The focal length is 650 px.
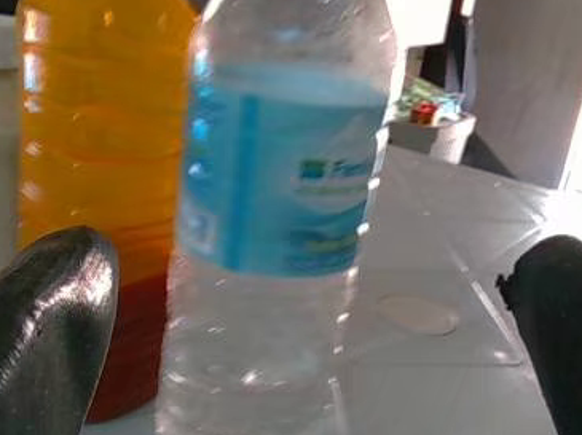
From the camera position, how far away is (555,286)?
0.301 ft

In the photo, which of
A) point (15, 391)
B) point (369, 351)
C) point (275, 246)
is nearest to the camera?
point (15, 391)

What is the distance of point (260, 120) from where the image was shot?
0.563 feet

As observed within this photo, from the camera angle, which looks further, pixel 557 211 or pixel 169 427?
pixel 557 211

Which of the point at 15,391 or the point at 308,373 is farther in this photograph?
the point at 308,373

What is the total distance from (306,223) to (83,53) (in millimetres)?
91

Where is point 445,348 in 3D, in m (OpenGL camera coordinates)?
(0.082, -0.070, -0.346)

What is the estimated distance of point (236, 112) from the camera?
0.572ft

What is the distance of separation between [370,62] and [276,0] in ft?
0.097

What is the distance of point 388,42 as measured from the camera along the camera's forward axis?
0.175 meters

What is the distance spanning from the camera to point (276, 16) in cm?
17.0

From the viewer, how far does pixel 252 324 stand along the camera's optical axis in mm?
198

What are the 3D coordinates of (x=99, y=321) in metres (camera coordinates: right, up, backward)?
(-0.028, -0.015, -0.092)

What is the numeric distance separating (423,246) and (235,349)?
308 millimetres

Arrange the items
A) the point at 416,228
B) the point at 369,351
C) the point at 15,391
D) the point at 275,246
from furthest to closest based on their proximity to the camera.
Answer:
the point at 416,228 → the point at 369,351 → the point at 275,246 → the point at 15,391

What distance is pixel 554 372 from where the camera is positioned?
3.58 inches

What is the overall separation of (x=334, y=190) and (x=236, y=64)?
4.3cm

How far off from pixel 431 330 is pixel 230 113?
230 millimetres

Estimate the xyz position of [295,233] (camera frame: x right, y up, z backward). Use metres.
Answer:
(0.001, -0.005, -0.183)

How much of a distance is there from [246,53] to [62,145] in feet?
0.260

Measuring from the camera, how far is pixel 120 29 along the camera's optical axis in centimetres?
20.5

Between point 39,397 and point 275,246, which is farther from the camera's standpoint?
point 275,246

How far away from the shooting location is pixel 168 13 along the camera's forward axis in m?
0.214
